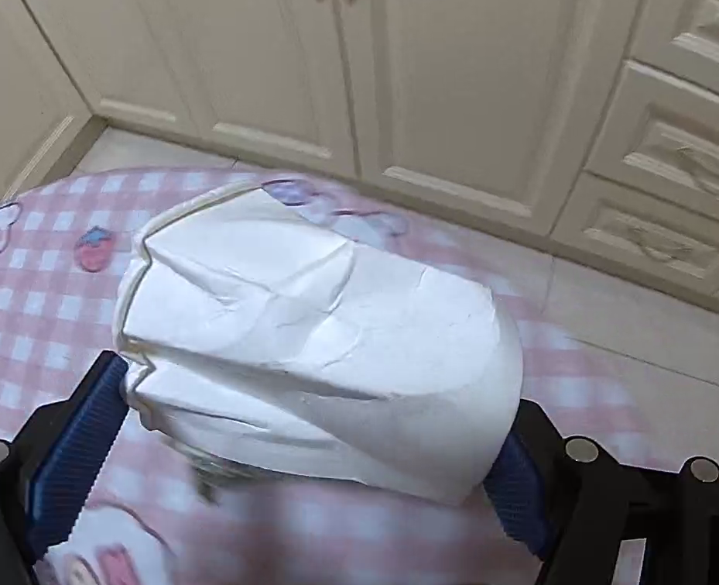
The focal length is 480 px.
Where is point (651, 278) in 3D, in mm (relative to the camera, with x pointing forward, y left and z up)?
(879, -622, 8)

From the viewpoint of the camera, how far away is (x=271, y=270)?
0.309ft

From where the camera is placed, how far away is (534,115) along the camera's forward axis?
2.114ft

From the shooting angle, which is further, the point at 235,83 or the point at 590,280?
the point at 590,280

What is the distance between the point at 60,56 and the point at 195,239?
1241 millimetres

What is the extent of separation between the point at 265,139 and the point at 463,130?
0.453m

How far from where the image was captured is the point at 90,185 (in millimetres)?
225

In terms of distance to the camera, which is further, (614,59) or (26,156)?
(26,156)

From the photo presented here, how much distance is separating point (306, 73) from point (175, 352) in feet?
2.492

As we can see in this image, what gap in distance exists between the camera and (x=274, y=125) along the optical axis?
3.023 feet

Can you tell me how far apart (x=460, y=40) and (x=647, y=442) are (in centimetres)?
57.4

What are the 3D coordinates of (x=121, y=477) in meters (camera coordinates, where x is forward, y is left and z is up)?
(0.163, 0.090, -0.077)

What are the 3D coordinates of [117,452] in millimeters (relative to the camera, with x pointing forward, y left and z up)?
(168, 94, -68)

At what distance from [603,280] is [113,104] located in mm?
1270

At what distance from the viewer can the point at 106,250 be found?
207 mm

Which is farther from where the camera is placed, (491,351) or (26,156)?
(26,156)

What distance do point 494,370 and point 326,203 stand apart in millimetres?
138

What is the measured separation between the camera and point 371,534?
15.3 centimetres

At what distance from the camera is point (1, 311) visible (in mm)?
196

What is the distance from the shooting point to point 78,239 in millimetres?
211

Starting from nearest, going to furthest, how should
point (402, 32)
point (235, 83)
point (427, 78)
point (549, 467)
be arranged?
point (549, 467), point (402, 32), point (427, 78), point (235, 83)

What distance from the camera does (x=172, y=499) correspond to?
0.526 feet

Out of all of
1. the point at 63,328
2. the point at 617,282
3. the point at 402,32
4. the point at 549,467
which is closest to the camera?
the point at 549,467
